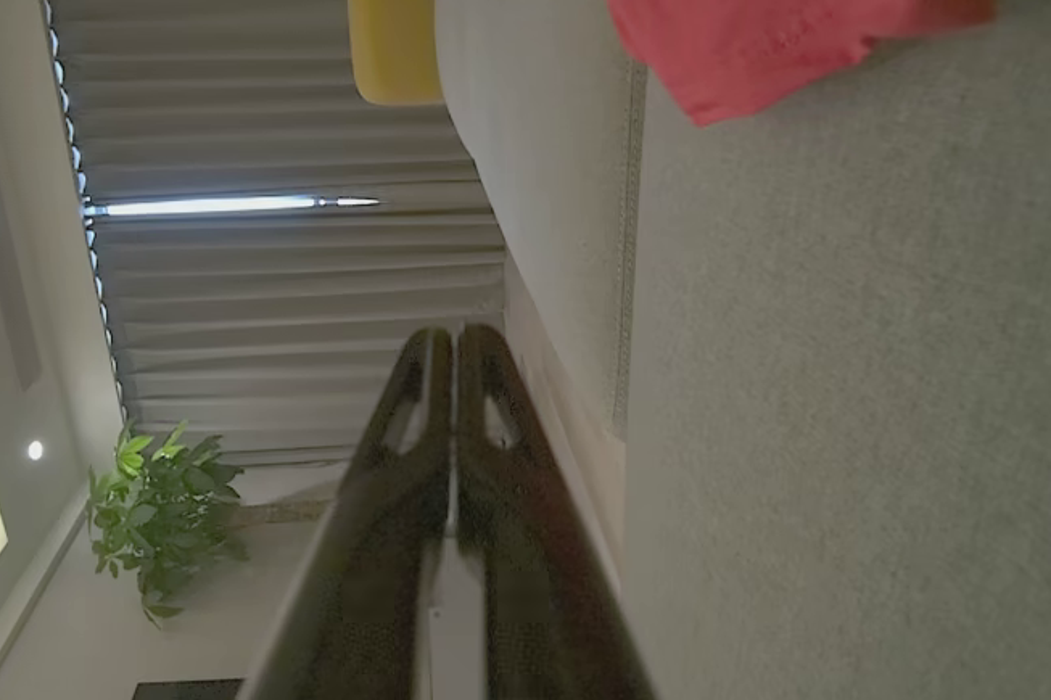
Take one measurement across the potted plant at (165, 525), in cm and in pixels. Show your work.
Actual size ~ 72.5 cm
Edge pixels: (159, 445), (172, 615)
Apparent size = sqrt((172 - 159)**2 + (615 - 445)**2) = 170 px
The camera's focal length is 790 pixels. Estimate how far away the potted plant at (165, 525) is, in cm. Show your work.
Distance = focal length * actual size / apparent size = 790 * 72.5 / 170 = 336.9 cm
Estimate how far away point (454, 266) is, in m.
3.92
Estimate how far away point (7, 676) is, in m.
3.01
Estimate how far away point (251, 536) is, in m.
3.73
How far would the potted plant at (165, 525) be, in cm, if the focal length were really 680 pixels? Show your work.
Distance = focal length * actual size / apparent size = 680 * 72.5 / 170 = 290.0 cm
